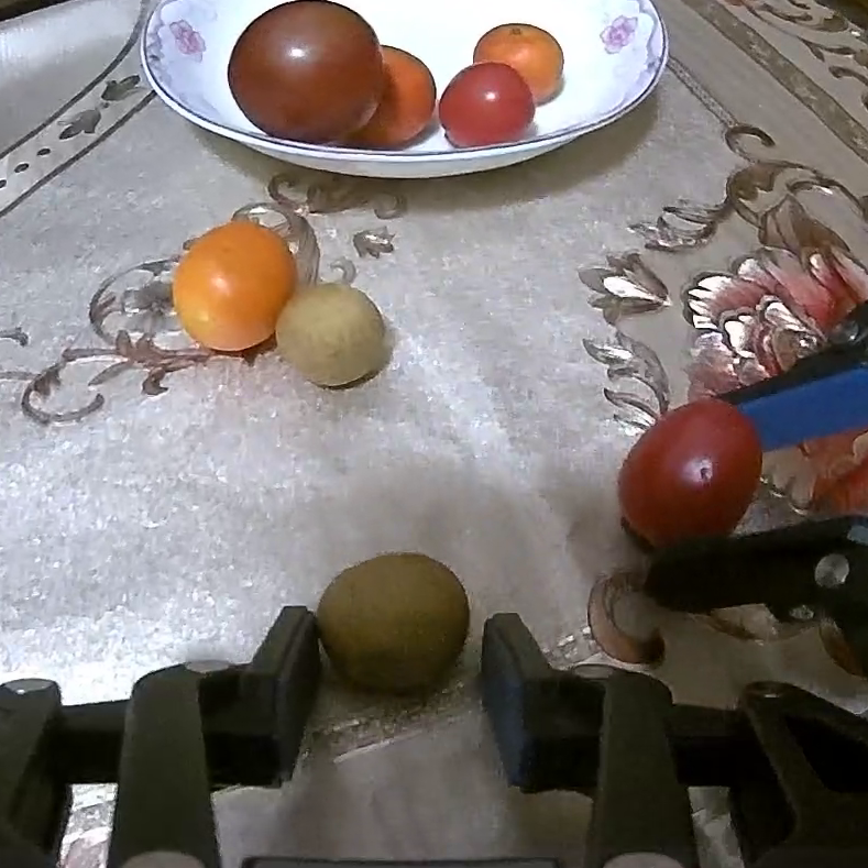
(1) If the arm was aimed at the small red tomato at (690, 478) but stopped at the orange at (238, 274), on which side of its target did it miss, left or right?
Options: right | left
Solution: left
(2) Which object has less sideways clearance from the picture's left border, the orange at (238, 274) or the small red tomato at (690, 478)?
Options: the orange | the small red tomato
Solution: the orange
